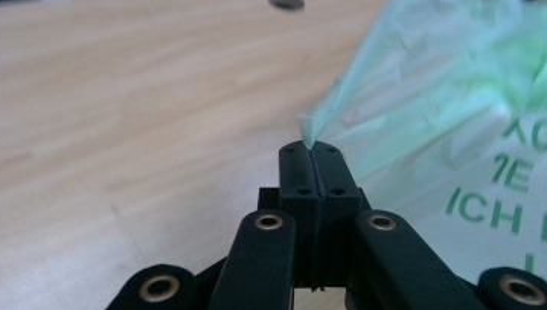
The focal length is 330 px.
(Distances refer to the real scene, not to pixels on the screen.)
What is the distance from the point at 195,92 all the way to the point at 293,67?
0.354 ft

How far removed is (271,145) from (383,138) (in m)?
0.143

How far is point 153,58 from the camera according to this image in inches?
12.67

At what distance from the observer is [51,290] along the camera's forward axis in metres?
0.192

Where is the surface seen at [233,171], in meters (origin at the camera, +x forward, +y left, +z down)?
(0.262, 0.031, 0.013)

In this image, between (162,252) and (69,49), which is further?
(69,49)

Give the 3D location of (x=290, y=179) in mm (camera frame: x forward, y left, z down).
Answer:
(88, -4, 6)

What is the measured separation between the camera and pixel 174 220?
0.230 metres

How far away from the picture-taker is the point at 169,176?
0.250 metres

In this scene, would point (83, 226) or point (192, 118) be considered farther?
point (192, 118)

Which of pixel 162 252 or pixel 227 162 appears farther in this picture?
pixel 227 162

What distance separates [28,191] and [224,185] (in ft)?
0.437

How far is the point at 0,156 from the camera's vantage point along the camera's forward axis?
0.775 ft

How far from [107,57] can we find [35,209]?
0.159 m

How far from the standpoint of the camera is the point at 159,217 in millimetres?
230

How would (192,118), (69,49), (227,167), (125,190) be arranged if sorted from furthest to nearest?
(69,49) > (192,118) > (227,167) > (125,190)

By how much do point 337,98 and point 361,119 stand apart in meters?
0.015

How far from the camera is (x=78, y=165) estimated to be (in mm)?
242

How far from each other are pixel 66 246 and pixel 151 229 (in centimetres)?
5.2

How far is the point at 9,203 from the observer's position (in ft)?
0.715

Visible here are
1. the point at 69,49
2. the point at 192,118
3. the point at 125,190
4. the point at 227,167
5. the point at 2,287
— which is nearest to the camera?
the point at 2,287

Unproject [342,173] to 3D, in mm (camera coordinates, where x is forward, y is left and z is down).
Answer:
(91, -19, 5)

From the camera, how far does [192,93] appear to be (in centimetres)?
30.4
